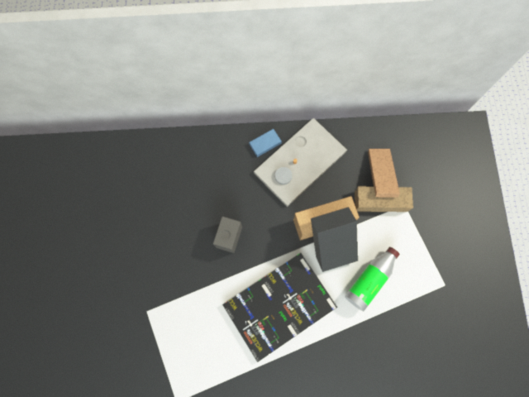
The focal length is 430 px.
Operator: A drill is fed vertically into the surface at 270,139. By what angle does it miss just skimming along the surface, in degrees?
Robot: 90°
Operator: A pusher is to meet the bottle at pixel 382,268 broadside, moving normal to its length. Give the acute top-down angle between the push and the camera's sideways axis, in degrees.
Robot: 42°
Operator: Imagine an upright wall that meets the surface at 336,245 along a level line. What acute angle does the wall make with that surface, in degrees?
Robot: 33°
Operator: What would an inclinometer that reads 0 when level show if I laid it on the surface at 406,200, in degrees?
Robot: 0°
